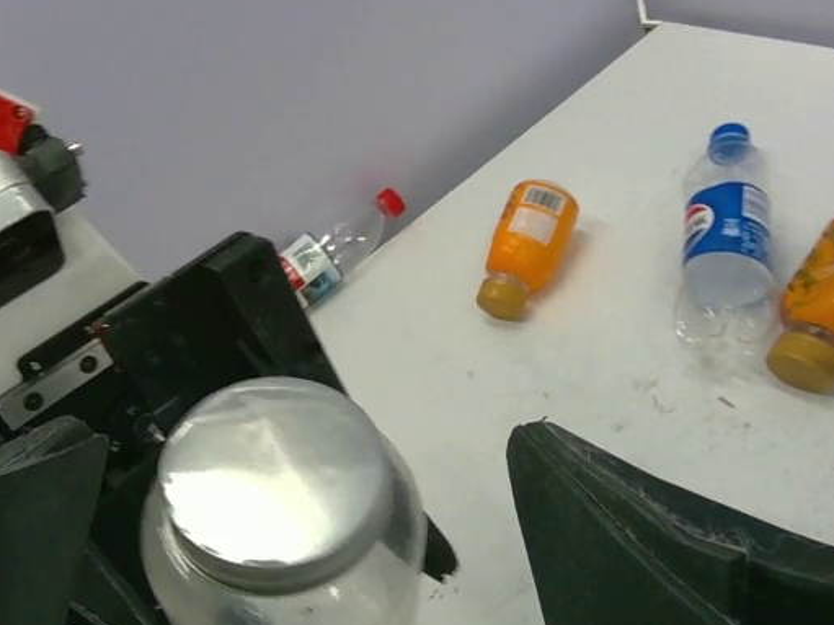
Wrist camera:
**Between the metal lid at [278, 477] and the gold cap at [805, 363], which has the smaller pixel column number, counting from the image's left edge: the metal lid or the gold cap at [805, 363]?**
the metal lid

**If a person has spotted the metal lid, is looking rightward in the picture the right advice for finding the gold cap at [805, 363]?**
yes

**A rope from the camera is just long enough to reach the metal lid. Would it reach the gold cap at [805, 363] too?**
no

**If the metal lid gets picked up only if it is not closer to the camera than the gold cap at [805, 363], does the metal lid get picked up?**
no

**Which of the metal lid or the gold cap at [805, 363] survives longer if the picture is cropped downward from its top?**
the metal lid

